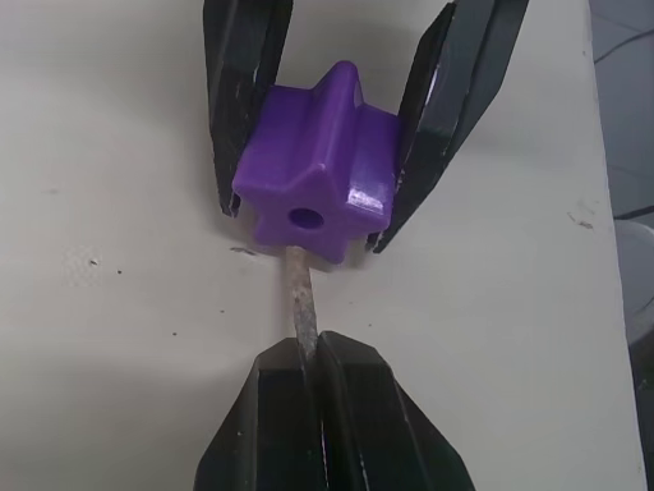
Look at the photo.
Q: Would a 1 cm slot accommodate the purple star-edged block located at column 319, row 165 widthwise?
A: No.
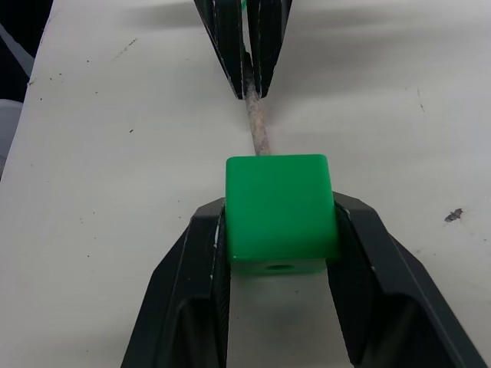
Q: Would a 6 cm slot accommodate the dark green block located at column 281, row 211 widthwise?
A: Yes.
